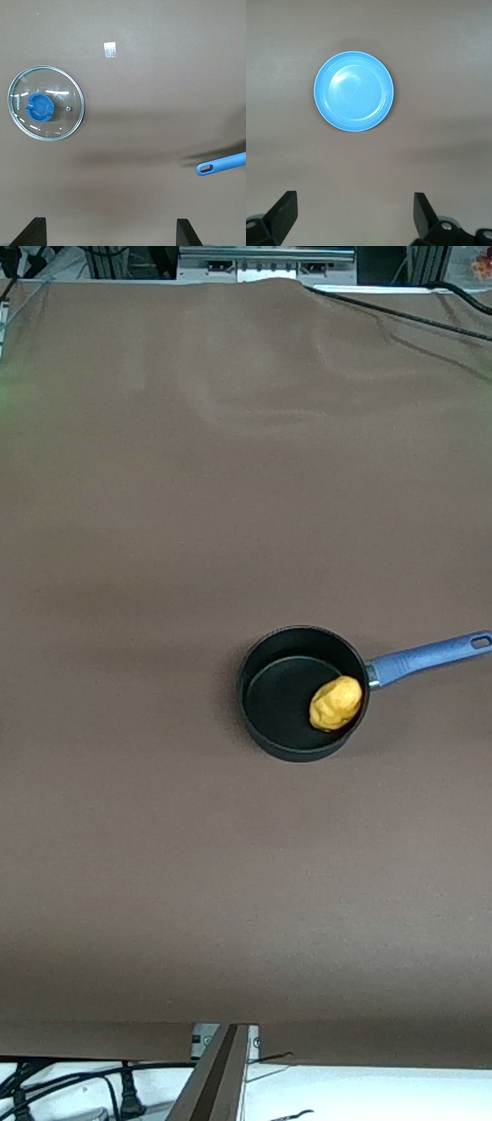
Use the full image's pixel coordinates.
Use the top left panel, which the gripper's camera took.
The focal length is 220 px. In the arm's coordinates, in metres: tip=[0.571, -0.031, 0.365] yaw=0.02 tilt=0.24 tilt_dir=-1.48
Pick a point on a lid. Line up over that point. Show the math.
Lid: pixel (46, 102)
Where the gripper would land: (119, 115)
Offset right in the picture ≈ -0.147 m
Offset up in the picture ≈ 0.041 m
Picture right, in the arm's axes = (cos(yaw), sin(yaw)) = (cos(0.02), sin(0.02)) = (1.000, 0.020)
Picture up, in the arm's axes = (-sin(yaw), cos(yaw)) = (-0.020, 1.000)
Move = offset right × picture right + offset up × picture up = -0.147 × (1.000, 0.020) + 0.041 × (-0.020, 1.000) = (-0.148, 0.038) m
New position = tip + move = (0.571, -0.031) + (-0.148, 0.038) = (0.423, 0.007) m
Distance to move = √((-0.148)² + 0.038²) = 0.153 m
Lined up to begin with (within 0.02 m)? 0.153 ≥ 0.02, so no
